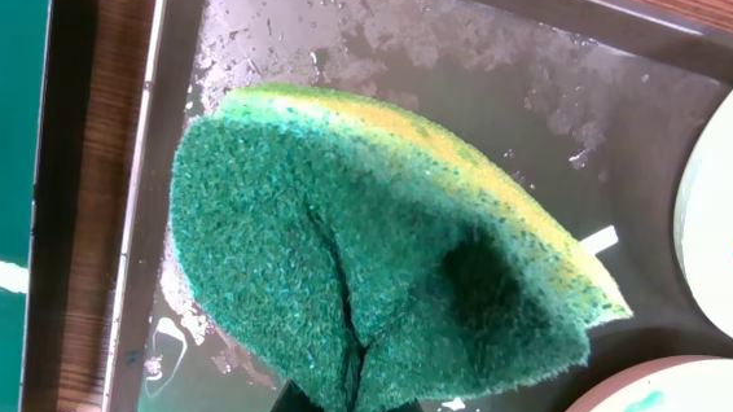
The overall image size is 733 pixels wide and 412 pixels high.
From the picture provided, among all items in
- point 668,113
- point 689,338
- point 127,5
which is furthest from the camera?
point 689,338

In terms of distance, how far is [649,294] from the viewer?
0.223 meters

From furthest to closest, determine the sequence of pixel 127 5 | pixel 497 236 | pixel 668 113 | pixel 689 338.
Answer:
pixel 689 338 → pixel 668 113 → pixel 127 5 → pixel 497 236

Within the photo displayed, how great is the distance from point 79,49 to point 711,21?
0.903 ft

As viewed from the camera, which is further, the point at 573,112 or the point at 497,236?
the point at 573,112

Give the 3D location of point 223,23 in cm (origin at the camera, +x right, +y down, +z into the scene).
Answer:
(-6.1, -7.8, 17.9)

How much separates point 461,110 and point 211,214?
0.149 m

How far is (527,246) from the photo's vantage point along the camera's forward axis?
0.062 meters

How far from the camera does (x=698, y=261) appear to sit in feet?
0.690

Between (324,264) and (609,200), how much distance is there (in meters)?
0.189

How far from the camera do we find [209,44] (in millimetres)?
181

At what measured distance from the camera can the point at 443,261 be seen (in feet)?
0.216

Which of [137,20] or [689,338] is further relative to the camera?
[689,338]

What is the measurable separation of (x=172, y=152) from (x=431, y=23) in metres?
0.129

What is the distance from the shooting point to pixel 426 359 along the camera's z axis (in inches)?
2.54

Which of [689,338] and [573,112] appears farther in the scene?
[689,338]

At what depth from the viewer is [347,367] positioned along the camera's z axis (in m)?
0.066

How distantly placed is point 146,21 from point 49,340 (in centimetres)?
16.2

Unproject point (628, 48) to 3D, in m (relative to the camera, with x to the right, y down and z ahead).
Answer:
(0.117, -0.070, 0.193)

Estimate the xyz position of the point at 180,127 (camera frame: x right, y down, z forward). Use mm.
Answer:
(-84, -35, 187)

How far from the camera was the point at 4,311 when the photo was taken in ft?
0.665

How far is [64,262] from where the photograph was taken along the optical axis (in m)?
0.197

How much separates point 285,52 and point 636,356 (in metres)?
0.242
